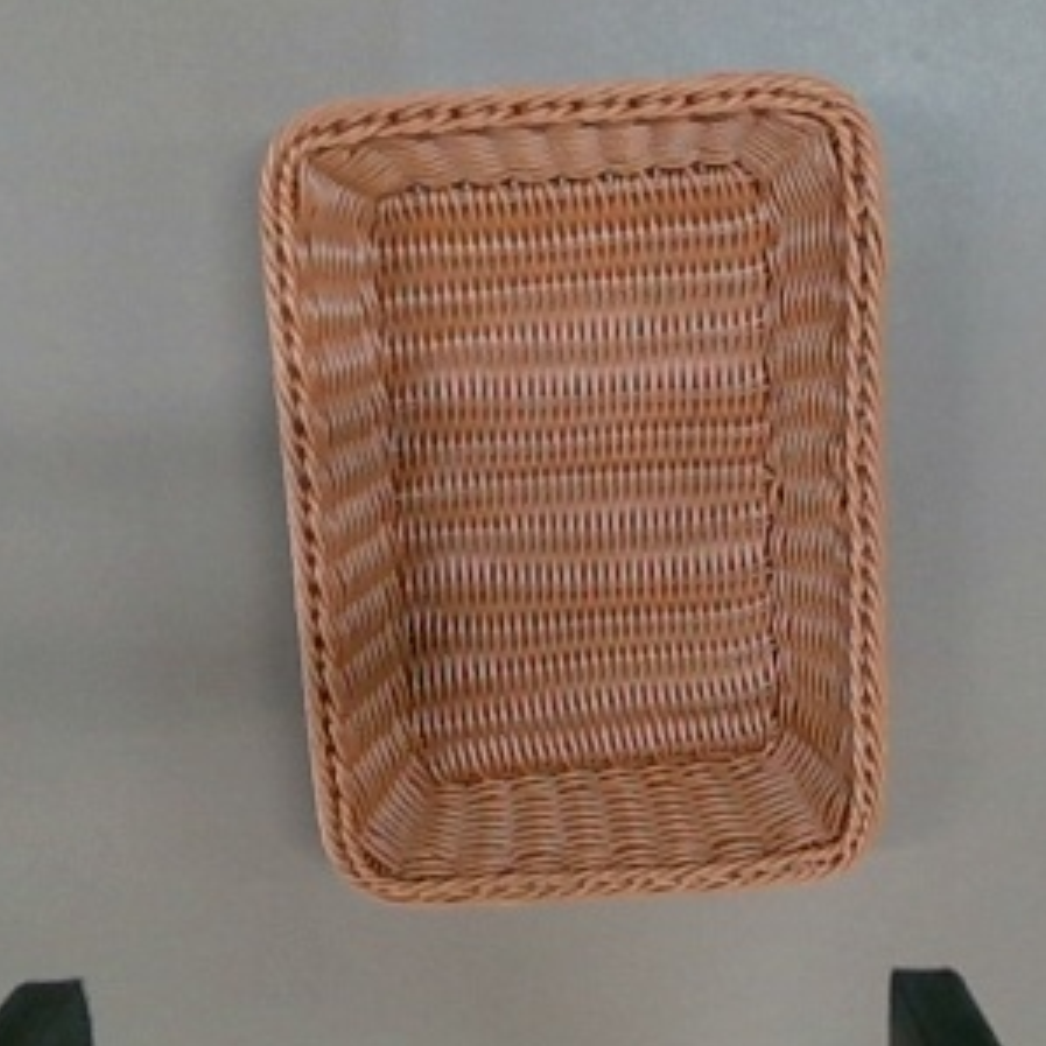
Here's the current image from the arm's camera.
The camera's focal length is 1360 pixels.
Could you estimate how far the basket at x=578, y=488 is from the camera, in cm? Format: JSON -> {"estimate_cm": 61.2}
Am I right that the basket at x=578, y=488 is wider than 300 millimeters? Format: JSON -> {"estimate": false}
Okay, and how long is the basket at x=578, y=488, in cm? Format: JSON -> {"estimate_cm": 34.0}
